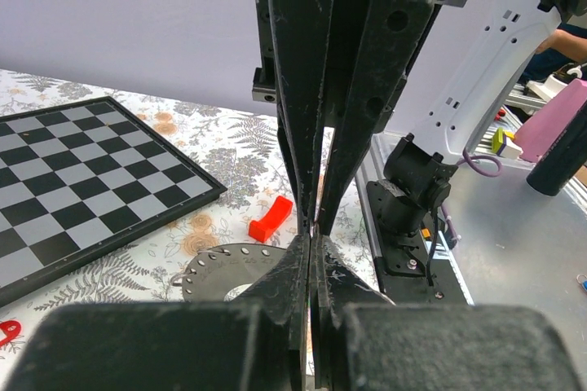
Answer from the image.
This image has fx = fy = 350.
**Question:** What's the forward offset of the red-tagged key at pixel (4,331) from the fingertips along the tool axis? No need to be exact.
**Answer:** Looks like 3 cm.

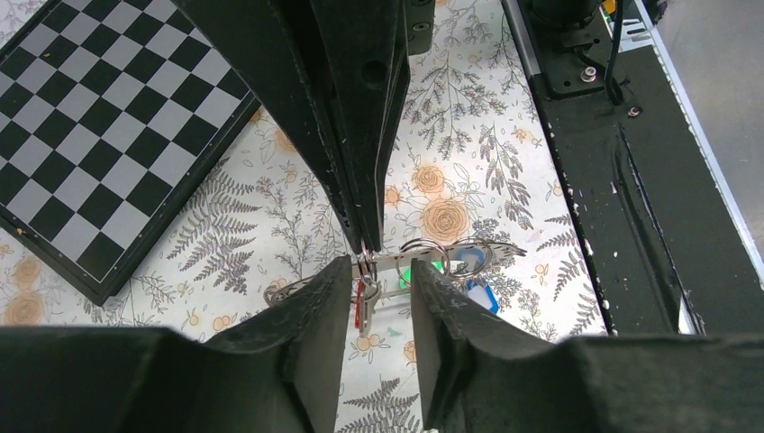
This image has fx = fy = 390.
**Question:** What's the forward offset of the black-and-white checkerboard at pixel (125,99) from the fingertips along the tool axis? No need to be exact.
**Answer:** Looks like 27 cm.

